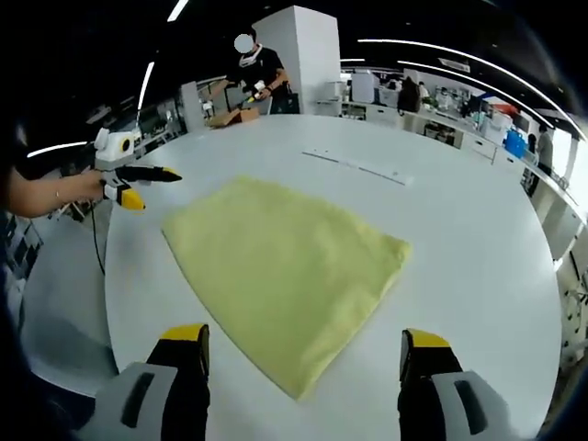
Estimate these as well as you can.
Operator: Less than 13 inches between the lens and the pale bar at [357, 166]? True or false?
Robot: false
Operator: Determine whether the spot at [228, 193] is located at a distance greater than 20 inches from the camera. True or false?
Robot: false
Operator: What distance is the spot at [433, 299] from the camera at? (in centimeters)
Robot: Close to 17.3 centimeters.
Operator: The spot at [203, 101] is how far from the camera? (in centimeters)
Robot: 382.0 centimeters, roughly.
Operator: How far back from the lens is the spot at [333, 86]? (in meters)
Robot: Roughly 1.902 meters from the viewpoint.
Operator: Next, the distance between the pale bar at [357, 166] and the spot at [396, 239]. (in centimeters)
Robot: About 24.6 centimeters, straight-line.
